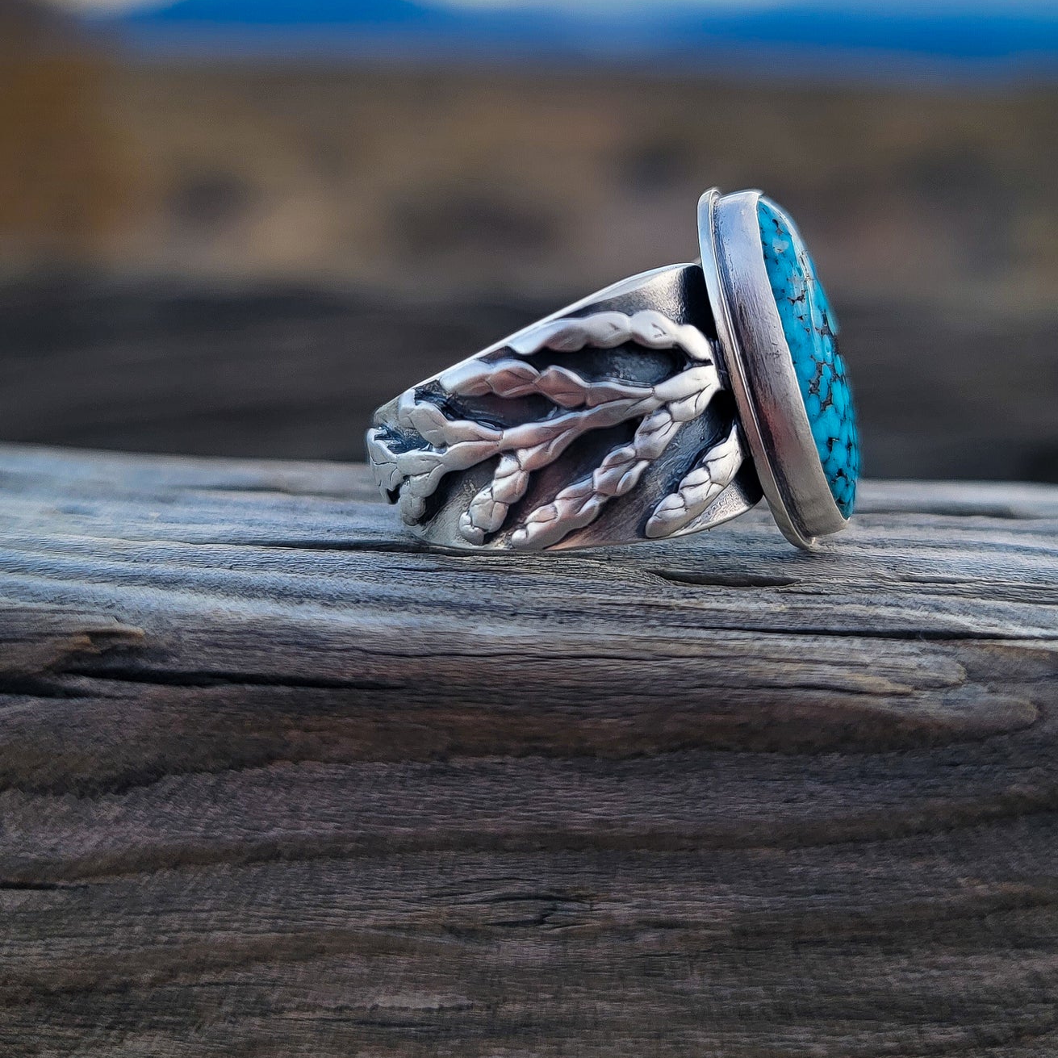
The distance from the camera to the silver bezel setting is 106 millimetres.
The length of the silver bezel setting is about 21 millimetres.
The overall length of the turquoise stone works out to 19 millimetres.
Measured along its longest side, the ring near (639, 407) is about 27 millimetres.
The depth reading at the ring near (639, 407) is 103 millimetres.
